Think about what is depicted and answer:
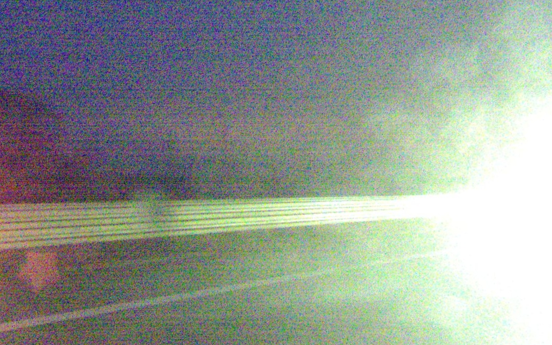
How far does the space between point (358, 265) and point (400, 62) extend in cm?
730

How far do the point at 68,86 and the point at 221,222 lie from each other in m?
8.99

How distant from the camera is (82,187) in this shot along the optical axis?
143 ft

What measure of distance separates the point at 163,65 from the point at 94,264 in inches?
289

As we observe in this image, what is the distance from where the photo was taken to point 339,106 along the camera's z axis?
2971mm

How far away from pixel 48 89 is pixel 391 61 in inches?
71.7

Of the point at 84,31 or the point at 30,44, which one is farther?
the point at 84,31

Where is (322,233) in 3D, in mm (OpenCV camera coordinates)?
(1201, 1578, 13820)

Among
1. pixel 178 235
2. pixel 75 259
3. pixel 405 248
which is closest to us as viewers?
pixel 75 259

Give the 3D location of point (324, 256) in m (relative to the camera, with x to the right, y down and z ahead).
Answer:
(0.94, 1.61, 10.35)

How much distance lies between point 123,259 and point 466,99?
7.78m

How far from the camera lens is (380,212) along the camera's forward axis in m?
16.6

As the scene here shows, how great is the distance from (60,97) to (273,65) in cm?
117

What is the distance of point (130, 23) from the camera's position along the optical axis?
1949 mm

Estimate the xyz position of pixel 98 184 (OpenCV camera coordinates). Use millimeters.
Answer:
(-15829, 1004, 43699)

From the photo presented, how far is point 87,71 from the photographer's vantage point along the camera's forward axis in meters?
2.29

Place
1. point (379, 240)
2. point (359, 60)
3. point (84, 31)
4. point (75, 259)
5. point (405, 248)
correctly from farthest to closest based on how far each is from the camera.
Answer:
point (379, 240), point (405, 248), point (75, 259), point (84, 31), point (359, 60)

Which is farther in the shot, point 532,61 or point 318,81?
point 532,61

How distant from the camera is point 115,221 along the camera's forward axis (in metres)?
9.48

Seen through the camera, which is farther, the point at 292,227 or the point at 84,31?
the point at 292,227

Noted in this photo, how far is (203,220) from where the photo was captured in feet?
36.4

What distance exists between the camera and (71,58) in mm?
2661

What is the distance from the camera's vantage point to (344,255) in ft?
35.3
